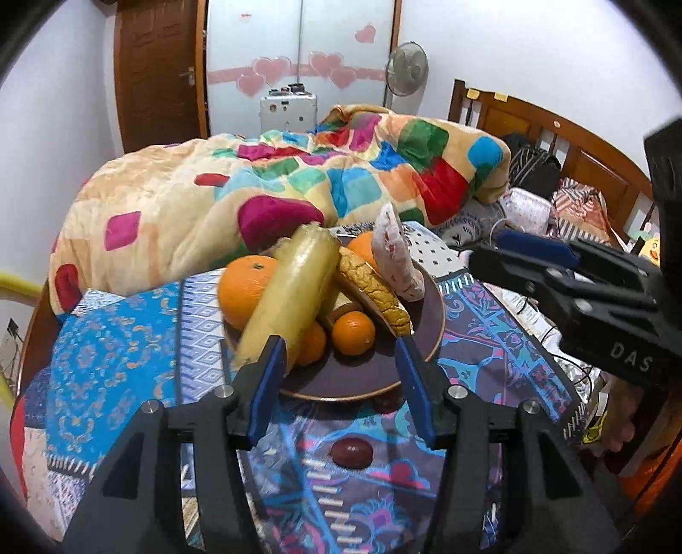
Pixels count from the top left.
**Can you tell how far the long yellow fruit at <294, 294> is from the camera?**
The camera is 15.5cm from the long yellow fruit at <294, 294>.

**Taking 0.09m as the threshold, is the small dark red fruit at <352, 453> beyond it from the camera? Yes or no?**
Yes.

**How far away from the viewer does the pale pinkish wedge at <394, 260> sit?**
I'd say 17.3cm.

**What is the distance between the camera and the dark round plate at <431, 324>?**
That's 20.9cm.

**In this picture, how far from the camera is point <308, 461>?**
Roughly 13.8cm.

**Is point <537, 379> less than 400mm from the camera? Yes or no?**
Yes.

